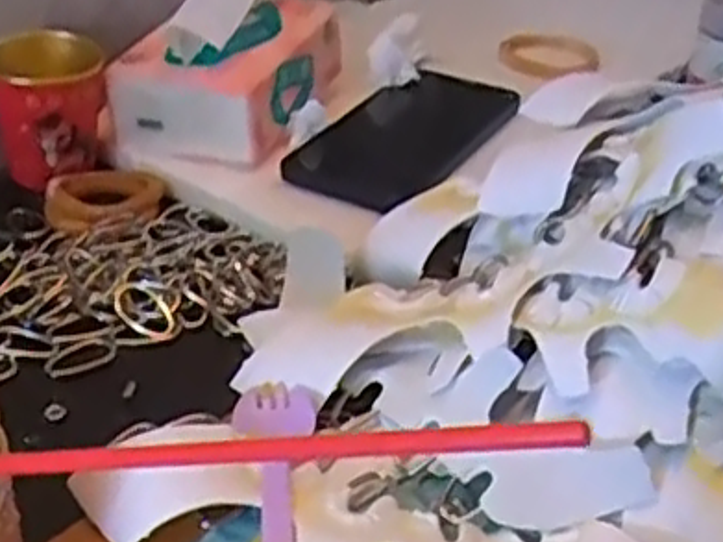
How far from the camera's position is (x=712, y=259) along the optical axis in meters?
0.40

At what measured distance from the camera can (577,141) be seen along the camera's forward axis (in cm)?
48.4

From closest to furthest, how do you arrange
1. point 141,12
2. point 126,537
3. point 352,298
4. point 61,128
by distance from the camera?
point 126,537, point 352,298, point 61,128, point 141,12

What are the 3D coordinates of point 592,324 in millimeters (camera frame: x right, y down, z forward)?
(87, 20, 409)

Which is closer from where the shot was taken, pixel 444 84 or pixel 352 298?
pixel 352 298

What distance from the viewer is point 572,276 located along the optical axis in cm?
42.7

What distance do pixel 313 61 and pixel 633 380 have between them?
1.090 ft

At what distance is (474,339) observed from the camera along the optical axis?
42.9cm

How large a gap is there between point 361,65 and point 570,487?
363 millimetres

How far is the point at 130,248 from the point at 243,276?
8.4 cm

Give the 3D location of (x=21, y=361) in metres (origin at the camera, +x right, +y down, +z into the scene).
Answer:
(-0.155, 0.041, 0.478)

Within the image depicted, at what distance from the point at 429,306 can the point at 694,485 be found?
0.13 meters

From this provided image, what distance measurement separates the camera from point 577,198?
46.7 cm

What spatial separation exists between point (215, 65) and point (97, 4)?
0.11 meters

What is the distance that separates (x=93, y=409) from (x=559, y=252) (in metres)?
0.21

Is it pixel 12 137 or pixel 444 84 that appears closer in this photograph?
pixel 12 137

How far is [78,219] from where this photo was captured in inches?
22.40

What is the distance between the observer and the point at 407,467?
415mm

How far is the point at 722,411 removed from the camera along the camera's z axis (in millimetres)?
388

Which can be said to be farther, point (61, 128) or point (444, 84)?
point (444, 84)

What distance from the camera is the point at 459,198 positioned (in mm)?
532

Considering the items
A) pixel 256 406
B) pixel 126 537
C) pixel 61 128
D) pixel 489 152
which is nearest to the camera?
pixel 126 537

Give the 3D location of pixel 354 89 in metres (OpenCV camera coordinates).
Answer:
(-0.005, -0.115, 0.684)
